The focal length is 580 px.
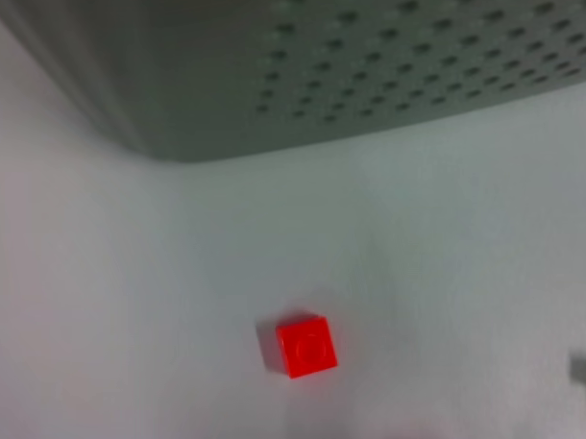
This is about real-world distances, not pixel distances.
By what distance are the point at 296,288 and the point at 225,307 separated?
0.023 metres

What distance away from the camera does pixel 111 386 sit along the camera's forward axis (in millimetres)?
174

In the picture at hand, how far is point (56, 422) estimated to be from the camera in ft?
0.561

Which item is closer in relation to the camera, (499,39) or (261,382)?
(499,39)

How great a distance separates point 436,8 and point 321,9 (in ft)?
0.071

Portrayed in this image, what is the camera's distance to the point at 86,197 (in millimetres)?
179

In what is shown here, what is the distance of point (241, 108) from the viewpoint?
0.412 ft

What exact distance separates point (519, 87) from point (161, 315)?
0.406 ft

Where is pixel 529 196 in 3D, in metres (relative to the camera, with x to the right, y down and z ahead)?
(0.080, -0.008, 0.202)

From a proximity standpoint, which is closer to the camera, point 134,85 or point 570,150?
point 134,85

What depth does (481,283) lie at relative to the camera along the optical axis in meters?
0.196

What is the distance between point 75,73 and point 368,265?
0.116m

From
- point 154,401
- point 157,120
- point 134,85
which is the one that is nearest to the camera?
point 134,85

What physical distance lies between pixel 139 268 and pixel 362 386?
79mm

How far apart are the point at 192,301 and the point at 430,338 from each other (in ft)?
0.254

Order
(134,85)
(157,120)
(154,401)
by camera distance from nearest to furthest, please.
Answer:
(134,85)
(157,120)
(154,401)

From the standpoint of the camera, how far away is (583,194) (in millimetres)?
205

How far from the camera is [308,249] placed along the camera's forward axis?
0.617ft

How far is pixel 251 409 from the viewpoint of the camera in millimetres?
180

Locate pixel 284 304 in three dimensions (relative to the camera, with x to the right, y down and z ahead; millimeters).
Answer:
(-3, 27, 185)

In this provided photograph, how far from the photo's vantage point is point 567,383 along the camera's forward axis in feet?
0.646

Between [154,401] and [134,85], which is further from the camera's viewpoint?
[154,401]

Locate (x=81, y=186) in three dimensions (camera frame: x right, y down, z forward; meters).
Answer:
(-0.065, -0.010, 0.179)
